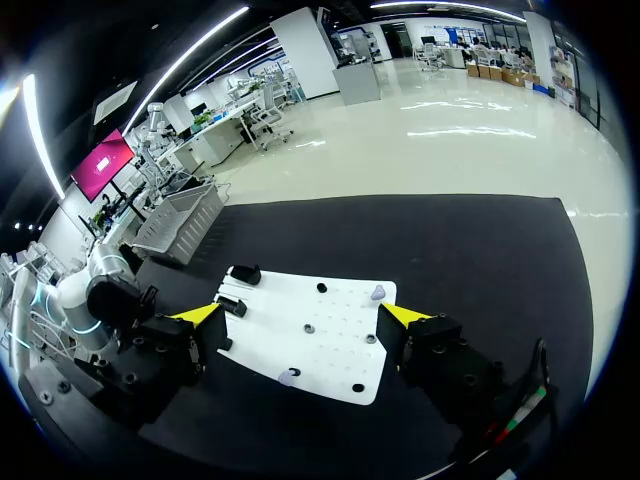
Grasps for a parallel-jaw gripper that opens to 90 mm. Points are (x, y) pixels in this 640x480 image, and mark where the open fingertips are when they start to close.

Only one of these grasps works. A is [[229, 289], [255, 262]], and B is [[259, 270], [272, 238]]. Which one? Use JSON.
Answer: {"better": "A", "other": "finger_hits_object"}

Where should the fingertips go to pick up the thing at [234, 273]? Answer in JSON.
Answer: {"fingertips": [[242, 295], [255, 261]]}

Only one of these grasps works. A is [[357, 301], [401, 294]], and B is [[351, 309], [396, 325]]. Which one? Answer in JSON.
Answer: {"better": "A", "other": "misses"}

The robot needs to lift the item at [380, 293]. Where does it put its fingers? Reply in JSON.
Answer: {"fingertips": [[364, 301], [393, 294]]}

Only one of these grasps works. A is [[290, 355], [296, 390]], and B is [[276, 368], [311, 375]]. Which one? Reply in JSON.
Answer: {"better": "A", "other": "slips"}

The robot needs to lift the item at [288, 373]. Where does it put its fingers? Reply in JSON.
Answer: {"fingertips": [[291, 388], [292, 357]]}

